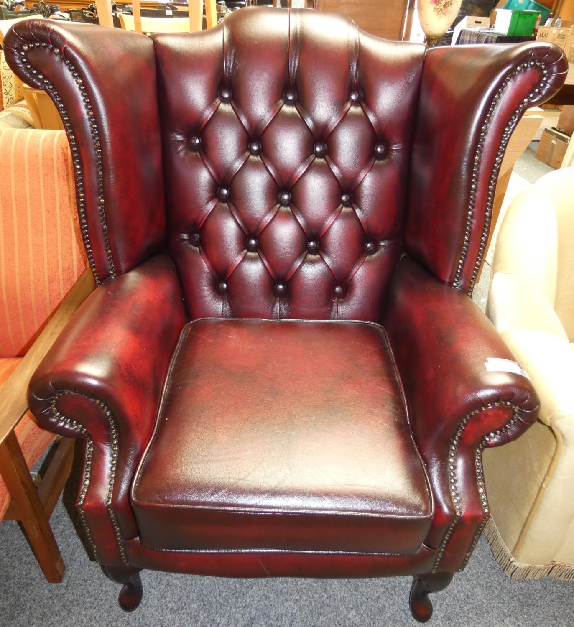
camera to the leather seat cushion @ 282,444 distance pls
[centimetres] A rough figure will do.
117 cm

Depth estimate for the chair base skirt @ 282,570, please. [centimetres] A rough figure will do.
119 cm

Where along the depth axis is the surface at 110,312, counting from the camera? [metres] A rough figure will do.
1.21 m

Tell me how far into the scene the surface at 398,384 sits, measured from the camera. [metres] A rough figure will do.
1.32 m

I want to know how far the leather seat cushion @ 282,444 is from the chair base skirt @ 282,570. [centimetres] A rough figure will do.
24 cm

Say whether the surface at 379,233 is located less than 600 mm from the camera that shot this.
Nope

